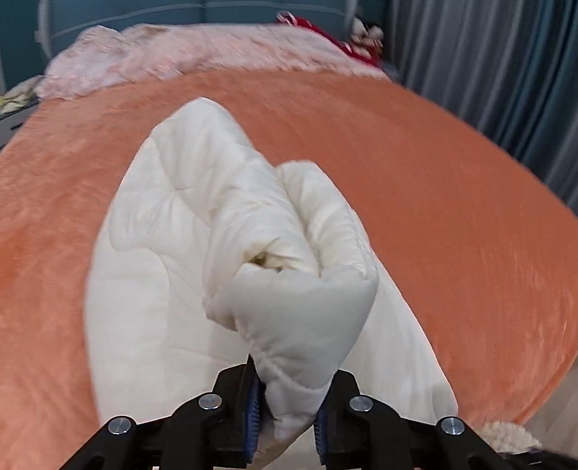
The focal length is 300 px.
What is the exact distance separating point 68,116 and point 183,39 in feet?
2.180

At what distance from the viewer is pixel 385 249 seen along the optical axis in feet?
1.384

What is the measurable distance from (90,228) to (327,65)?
1.378 meters

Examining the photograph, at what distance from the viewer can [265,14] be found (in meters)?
1.453

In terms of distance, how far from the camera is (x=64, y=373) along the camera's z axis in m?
0.238

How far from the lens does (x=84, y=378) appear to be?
0.788ft

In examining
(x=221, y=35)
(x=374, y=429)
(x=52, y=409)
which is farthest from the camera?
(x=221, y=35)

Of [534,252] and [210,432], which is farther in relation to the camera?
[534,252]

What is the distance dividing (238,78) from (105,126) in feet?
1.911

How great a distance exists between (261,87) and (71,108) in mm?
747

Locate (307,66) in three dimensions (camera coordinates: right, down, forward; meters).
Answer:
(0.093, -0.845, 1.339)

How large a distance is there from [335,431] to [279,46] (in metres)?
1.596

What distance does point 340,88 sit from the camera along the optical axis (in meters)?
1.100

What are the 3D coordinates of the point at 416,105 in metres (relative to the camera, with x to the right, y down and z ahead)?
(0.527, -0.554, 1.100)

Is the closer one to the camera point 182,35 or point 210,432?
point 210,432

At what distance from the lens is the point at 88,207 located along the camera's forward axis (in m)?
0.449

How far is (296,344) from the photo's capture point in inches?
2.94

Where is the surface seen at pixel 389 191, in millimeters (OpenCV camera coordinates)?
(188, -84, 546)

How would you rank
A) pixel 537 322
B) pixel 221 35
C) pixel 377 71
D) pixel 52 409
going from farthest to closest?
pixel 377 71 > pixel 221 35 > pixel 537 322 > pixel 52 409

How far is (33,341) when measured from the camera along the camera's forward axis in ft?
0.839

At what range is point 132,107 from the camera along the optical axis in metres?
0.835

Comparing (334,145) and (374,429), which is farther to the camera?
(334,145)

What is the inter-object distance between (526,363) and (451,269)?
18.6 centimetres
